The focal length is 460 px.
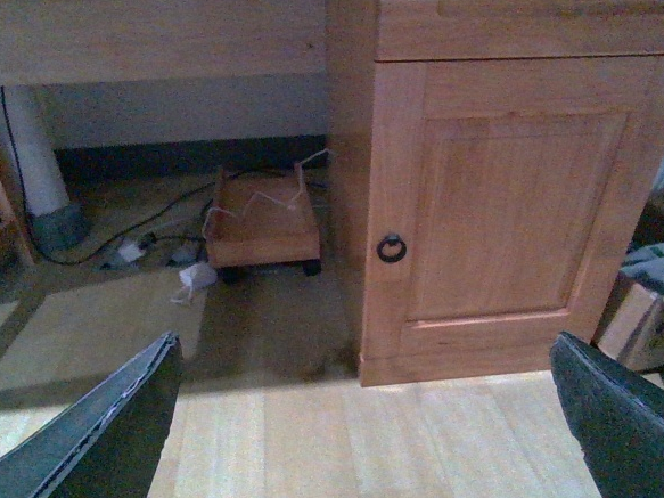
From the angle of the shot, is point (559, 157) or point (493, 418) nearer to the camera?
point (559, 157)

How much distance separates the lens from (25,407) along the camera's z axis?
2.434ft

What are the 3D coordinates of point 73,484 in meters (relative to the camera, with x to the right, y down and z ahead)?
(-0.037, 0.034, 0.064)

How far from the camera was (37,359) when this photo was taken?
2.745ft

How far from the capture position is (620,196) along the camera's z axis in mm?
635

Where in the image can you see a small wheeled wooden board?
[262,226]

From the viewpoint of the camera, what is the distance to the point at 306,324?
0.918m

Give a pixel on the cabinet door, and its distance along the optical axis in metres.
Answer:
(507,197), 0.617 metres

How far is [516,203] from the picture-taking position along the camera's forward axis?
62.3 cm

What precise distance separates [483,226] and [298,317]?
44.5cm

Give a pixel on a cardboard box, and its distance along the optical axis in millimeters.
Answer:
(655, 300), 713 millimeters

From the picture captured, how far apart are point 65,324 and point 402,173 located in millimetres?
768

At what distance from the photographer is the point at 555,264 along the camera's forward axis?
2.242ft

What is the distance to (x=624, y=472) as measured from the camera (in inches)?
3.15

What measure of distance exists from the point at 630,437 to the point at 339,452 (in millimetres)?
651

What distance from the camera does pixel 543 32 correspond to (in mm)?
497

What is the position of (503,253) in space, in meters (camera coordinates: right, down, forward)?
(0.250, 0.007, 0.662)

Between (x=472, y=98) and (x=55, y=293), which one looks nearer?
(x=472, y=98)

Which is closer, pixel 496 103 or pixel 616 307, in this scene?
pixel 496 103

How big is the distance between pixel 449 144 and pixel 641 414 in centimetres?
52.5
